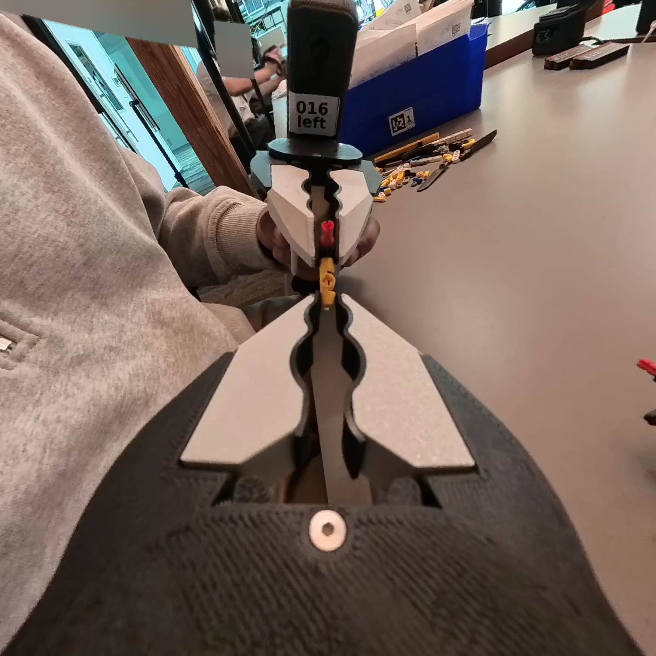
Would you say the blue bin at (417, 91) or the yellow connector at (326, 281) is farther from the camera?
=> blue bin
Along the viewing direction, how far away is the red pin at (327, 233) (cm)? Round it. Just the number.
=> 14
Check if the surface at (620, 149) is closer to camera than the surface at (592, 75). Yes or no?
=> Yes.
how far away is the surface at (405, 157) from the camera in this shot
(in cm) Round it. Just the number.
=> 44
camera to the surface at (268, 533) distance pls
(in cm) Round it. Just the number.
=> 5
